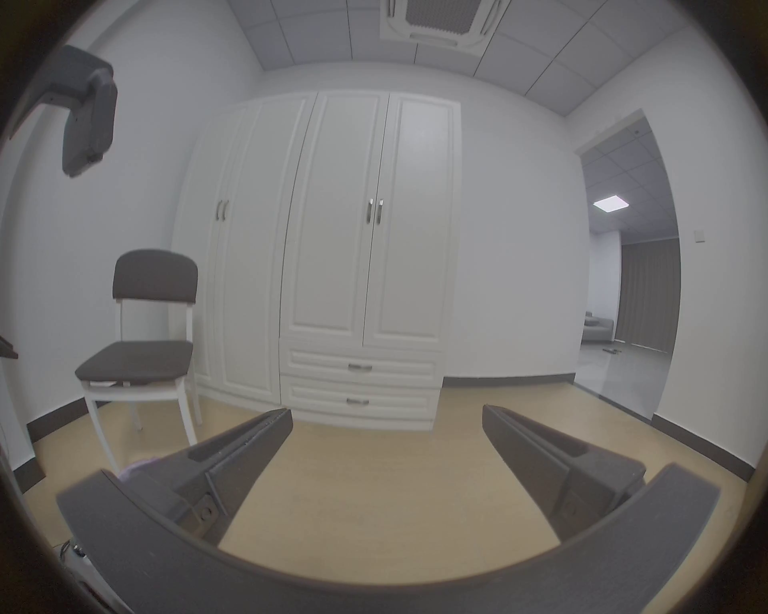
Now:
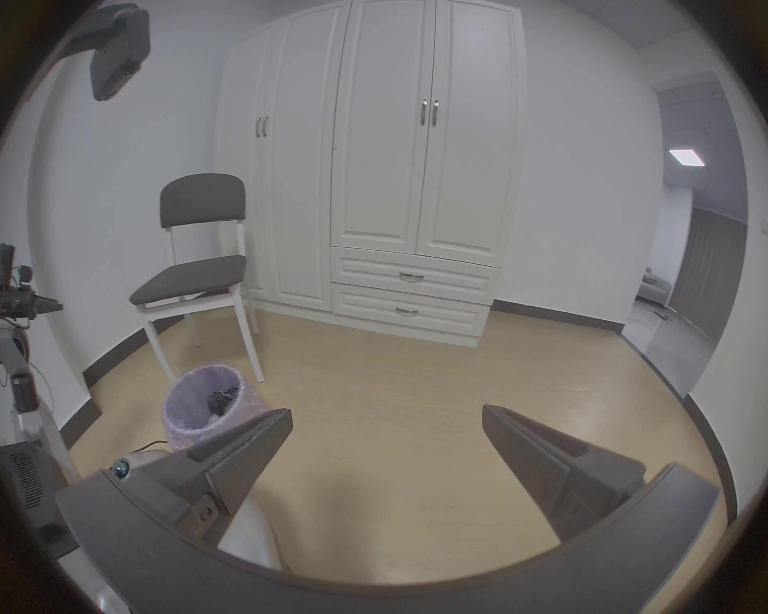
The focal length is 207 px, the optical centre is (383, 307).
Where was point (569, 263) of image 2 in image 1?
[510, 332]
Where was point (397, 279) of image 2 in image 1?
[346, 371]
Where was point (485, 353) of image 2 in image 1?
[442, 433]
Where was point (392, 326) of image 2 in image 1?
[344, 417]
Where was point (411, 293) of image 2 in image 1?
[361, 383]
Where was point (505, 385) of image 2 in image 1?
[466, 463]
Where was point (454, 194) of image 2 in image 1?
[396, 287]
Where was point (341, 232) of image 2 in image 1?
[290, 323]
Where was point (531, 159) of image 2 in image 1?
[466, 245]
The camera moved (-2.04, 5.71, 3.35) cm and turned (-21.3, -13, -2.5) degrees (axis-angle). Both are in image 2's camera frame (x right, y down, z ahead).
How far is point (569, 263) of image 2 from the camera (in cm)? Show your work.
Match in image 1: (510, 332)
Lens distortion: too large to triangulate
Depth by eye ≈ 119.1 cm
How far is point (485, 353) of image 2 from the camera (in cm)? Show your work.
Match in image 1: (442, 433)
Lens distortion: too large to triangulate
Depth by eye ≈ 102.1 cm
